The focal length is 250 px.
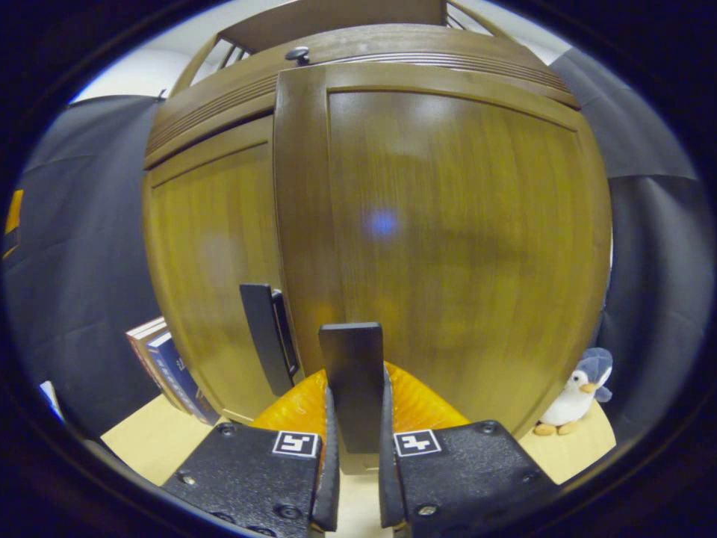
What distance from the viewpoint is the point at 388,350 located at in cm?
16.7

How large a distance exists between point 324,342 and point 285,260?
5.5 centimetres

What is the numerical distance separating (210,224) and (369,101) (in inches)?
6.13

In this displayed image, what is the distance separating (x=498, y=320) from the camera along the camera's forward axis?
14.5cm

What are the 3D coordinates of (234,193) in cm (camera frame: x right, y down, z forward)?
(-9.0, -6.3, 14.9)

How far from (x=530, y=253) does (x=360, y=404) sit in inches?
5.72

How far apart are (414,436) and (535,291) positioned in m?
0.135

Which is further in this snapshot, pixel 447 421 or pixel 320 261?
pixel 320 261

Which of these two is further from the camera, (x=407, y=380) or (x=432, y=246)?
(x=432, y=246)

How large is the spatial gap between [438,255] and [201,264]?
191mm

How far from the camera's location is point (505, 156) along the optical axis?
111mm

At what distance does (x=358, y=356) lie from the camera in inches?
4.26

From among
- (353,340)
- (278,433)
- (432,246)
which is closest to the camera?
(278,433)

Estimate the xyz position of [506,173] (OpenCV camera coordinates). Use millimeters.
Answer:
(90, -66, 115)

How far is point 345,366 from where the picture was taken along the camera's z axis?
0.108m

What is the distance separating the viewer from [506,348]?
0.493ft

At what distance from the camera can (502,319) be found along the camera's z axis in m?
0.144

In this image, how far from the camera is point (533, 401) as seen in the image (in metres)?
0.159

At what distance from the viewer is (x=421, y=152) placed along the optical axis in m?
0.123

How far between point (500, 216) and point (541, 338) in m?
0.115

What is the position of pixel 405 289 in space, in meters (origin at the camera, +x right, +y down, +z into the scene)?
(0.030, 0.015, 0.151)

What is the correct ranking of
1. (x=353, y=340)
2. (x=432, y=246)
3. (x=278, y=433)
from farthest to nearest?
1. (x=432, y=246)
2. (x=353, y=340)
3. (x=278, y=433)
